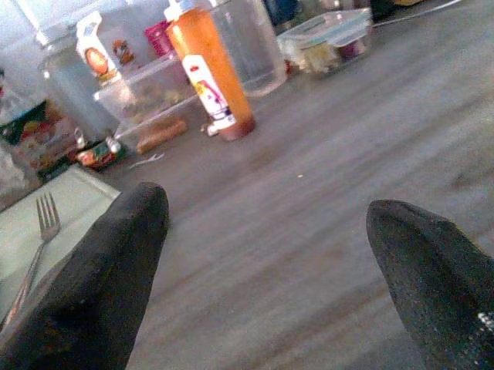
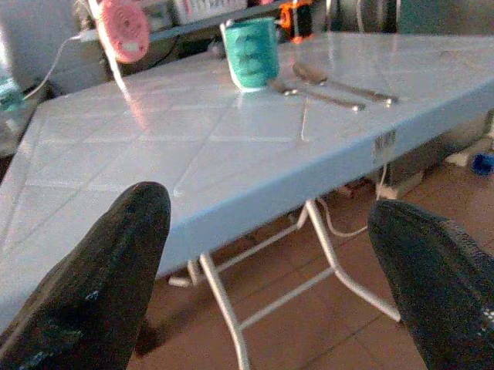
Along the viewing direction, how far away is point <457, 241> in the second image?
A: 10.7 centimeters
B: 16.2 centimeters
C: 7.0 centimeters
C
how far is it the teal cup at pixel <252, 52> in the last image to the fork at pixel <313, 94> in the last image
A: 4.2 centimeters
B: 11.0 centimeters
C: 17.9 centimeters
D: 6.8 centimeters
B
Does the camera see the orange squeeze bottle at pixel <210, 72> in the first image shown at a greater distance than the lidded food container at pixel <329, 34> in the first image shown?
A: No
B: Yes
A
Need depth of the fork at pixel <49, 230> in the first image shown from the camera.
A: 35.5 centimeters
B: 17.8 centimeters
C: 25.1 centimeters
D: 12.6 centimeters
A
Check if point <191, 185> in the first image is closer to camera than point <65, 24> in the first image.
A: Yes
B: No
A
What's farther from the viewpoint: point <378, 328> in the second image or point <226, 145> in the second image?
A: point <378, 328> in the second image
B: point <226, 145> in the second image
A
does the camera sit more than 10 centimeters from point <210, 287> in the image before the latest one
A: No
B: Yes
B
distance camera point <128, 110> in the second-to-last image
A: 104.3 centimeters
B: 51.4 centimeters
B
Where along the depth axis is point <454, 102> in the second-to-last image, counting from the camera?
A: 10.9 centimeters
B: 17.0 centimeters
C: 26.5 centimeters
C
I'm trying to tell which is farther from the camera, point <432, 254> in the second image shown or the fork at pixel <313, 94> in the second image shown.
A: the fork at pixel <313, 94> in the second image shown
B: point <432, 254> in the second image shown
A
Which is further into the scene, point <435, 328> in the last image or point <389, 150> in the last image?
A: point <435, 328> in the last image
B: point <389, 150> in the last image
B
